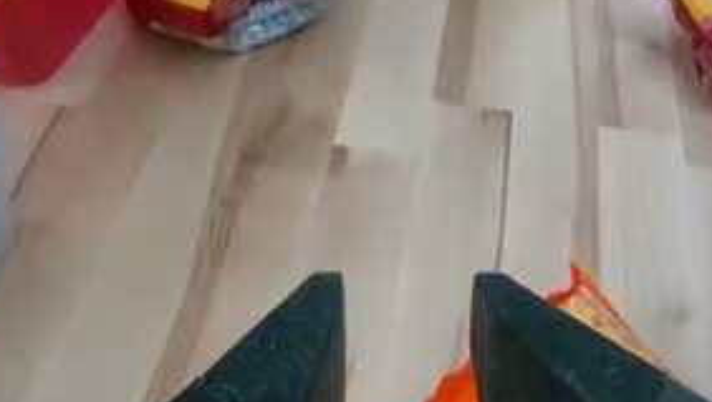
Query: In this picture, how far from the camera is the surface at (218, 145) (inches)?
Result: The surface at (218, 145) lies at roughly 16.0 inches from the camera.
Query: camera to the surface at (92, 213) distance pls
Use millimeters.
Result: Looking through the camera, the surface at (92, 213) is about 375 millimeters away.
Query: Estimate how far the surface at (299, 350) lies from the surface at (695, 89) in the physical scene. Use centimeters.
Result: The distance of the surface at (695, 89) from the surface at (299, 350) is about 41.8 centimeters.
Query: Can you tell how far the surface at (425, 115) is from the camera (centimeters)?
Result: The surface at (425, 115) is at a depth of 42.5 centimeters.
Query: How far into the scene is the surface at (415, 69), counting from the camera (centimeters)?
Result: From where the picture was taken, the surface at (415, 69) is about 45.0 centimeters away.
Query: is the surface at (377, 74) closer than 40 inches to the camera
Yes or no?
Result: Yes
